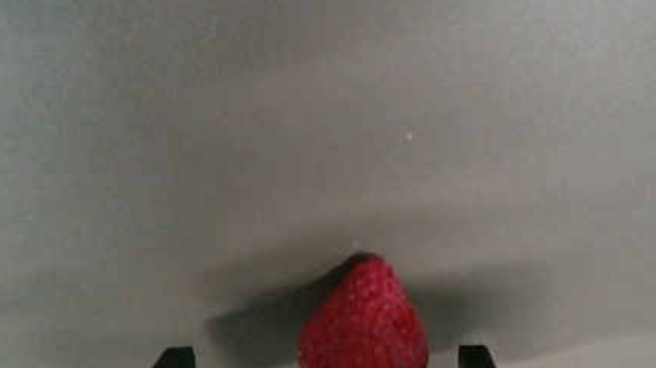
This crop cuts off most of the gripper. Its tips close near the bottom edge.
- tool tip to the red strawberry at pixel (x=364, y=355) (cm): 3.3
